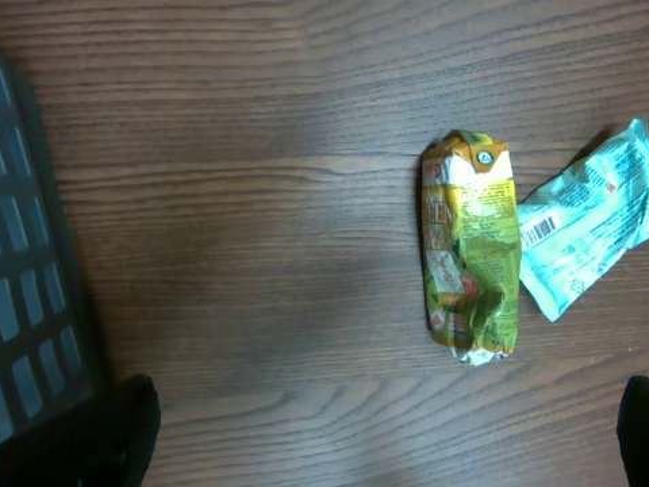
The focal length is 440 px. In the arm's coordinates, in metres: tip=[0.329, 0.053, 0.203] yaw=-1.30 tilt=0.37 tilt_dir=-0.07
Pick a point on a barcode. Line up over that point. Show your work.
Barcode: pixel (544, 229)
Where the gripper would land: (341, 259)
Gap right in the picture ~ 0.134 m
Gap up in the picture ~ 0.023 m
Picture right, in the arm's axes = (cos(yaw), sin(yaw)) = (cos(-1.30), sin(-1.30)) = (0.267, -0.964)
Picture up, in the arm's axes = (-sin(yaw), cos(yaw)) = (0.964, 0.267)
Move = gap right * picture right + gap up * picture up = 0.134 * (0.267, -0.964) + 0.023 * (0.964, 0.267) = (0.058, -0.123) m
Target = tip + move = (0.329, 0.053) + (0.058, -0.123) = (0.387, -0.070) m
Distance to move = sqrt(0.058**2 + (-0.123)**2) = 0.136 m
Already lined up (within 0.02 m)? 0.136 >= 0.02, so no
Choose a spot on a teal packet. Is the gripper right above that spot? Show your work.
Teal packet: pixel (610, 204)
Where the gripper would land: (341, 259)
Gap right in the picture ~ 0.179 m
Gap up in the picture ~ 0.040 m
Picture right, in the arm's axes = (cos(yaw), sin(yaw)) = (cos(-1.30), sin(-1.30)) = (0.267, -0.964)
Picture up, in the arm's axes = (-sin(yaw), cos(yaw)) = (0.964, 0.267)
Move = gap right * picture right + gap up * picture up = 0.179 * (0.267, -0.964) + 0.040 * (0.964, 0.267) = (0.086, -0.162) m
Target = tip + move = (0.329, 0.053) + (0.086, -0.162) = (0.415, -0.109) m
Distance to move = sqrt(0.086**2 + (-0.162)**2) = 0.183 m
Lined up (within 0.02 m)? 0.183 >= 0.02, so no
